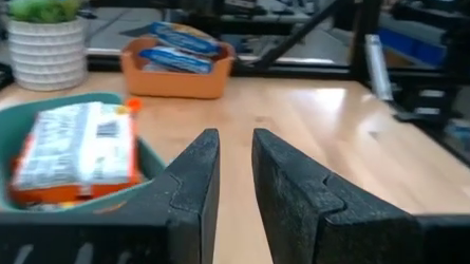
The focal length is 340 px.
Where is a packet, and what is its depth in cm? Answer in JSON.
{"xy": [177, 36], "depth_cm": 62.6}
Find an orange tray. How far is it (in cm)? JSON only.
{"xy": [150, 83], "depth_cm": 62.4}
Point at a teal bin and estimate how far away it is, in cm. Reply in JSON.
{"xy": [11, 121], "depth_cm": 36.7}
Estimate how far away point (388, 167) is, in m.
0.44
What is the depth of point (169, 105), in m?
0.61
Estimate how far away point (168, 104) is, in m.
0.61
